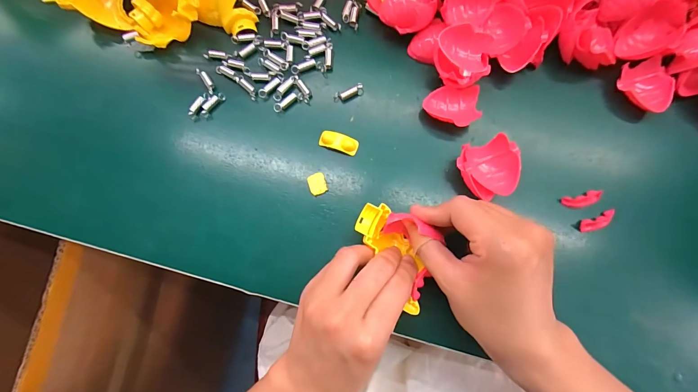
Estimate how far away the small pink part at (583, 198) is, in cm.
25.6
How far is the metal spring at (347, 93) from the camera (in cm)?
28.1
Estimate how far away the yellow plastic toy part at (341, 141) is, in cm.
27.2
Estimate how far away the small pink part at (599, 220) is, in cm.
24.9
